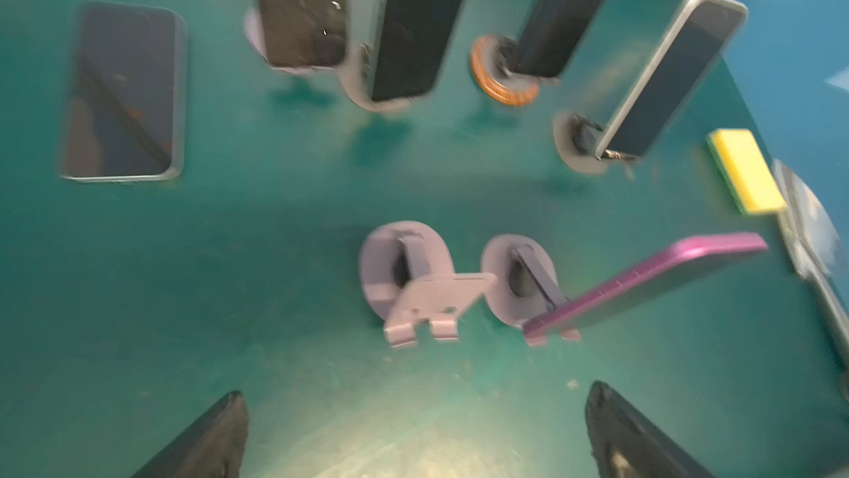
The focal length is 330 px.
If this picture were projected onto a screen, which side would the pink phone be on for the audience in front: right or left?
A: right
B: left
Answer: A
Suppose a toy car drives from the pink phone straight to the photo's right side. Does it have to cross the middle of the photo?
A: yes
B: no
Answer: B
